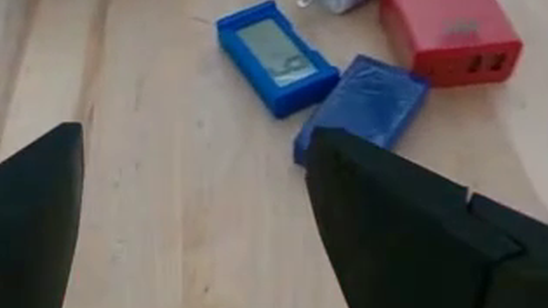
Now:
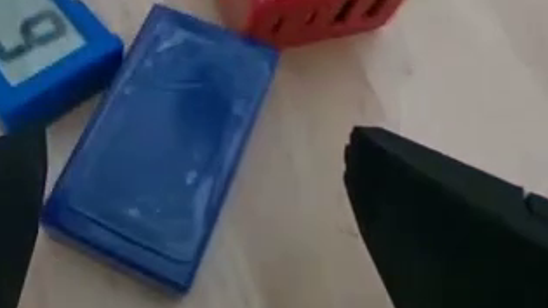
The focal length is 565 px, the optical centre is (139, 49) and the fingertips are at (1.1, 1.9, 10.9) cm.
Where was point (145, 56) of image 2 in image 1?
[351, 77]
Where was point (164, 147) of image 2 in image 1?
[358, 118]
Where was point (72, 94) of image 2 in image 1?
[311, 94]
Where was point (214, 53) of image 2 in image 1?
[391, 78]
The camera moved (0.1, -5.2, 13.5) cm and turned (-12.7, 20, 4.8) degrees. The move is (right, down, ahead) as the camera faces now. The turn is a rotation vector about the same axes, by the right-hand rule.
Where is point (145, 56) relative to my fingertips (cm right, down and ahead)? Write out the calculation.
Match in image 1: (351, 77)
Lens distortion: small
Without the rotation = (351, 77) rotated by (12.7, -20, -4.8) degrees = (142, -57)
Disparity in y = -57 - 56 = -113 px
Pixels from centre = -57 - 49 = -106 px
Depth = (focal length · move down - pixels from centre · move ahead) / disparity = (565 · (-5.2) - (-106) · 13.5) / (-113) = (-2938 - (-1431)) / (-113) = -1507 / (-113) = 13.3 cm
Right of the camera = (x - centre x) · depth / focal length = (145 - 139) · 13.3 / 565 = 0.1 cm
Down from the camera = (y - centre y) · depth / focal length = (56 - 49) · 13.3 / 565 = 0.2 cm
From the fingertips = (right, down, depth) - fingertips = (0.1, 0.2, 13.3) - (1.1, 1.9, 10.9) = (-1.0, -1.7, 2.4) cm
If I closed now, would that point be between the fingertips? no
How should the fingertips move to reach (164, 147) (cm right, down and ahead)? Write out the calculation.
Match in image 1: (358, 118)
Lens distortion: small
Without the rotation = (358, 118) rotated by (12.7, -20, -4.8) degrees = (150, -19)
Disparity in y = -19 - 147 = -166 px
Pixels from centre = -19 - 49 = -68 px
Depth = (focal length · move down - pixels from centre · move ahead) / disparity = (565 · (-5.2) - (-68) · 13.5) / (-166) = (-2938 - (-918)) / (-166) = -2020 / (-166) = 12.2 cm
Right of the camera = (x - centre x) · depth / focal length = (164 - 139) · 12.2 / 565 = 0.5 cm
Down from the camera = (y - centre y) · depth / focal length = (147 - 49) · 12.2 / 565 = 2.1 cm
From the fingertips = (right, down, depth) - fingertips = (0.5, 2.1, 12.2) - (1.1, 1.9, 10.9) = (-0.6, 0.2, 1.3) cm
If I closed now, would that point be between the fingertips? maybe
